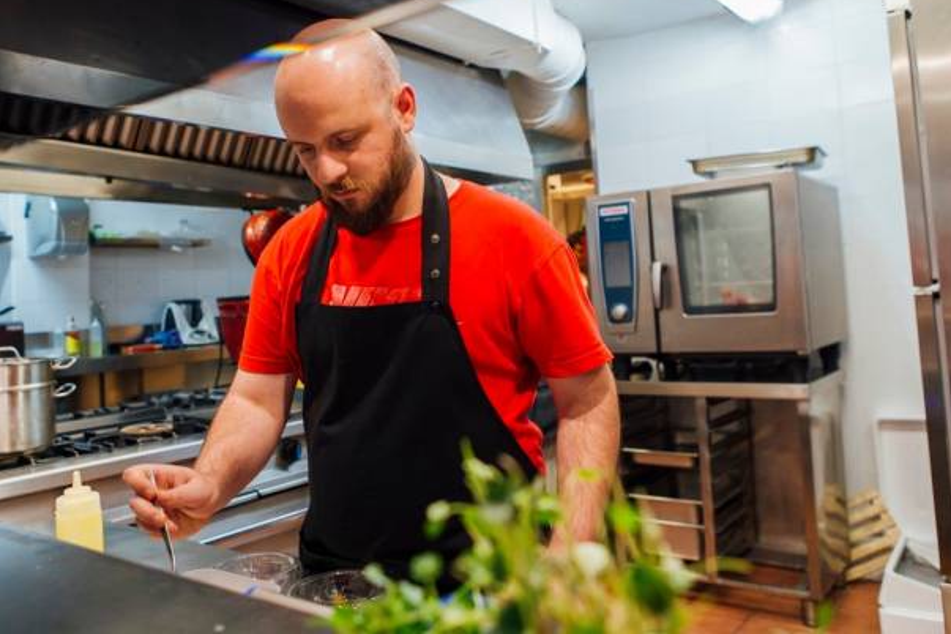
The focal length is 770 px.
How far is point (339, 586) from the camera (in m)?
0.90
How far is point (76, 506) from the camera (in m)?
1.28
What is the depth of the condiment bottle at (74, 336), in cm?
449.6
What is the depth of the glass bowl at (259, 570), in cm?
110.2
